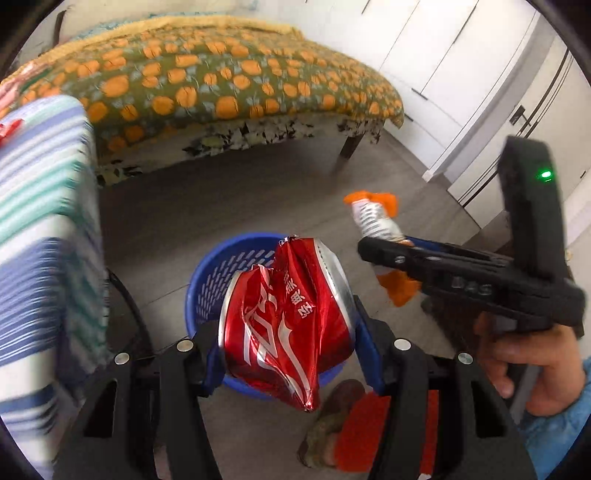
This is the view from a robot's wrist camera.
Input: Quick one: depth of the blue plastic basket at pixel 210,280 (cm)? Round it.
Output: Depth: 35 cm.
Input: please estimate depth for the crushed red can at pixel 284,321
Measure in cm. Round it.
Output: It's roughly 9 cm from the lens.
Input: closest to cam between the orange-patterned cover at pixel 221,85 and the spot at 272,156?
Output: The orange-patterned cover at pixel 221,85, it seems.
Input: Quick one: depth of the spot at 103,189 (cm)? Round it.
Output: Estimated at 55 cm.
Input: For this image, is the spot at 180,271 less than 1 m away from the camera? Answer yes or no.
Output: yes
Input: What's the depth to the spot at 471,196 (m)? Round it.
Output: Estimated at 1.37 m.
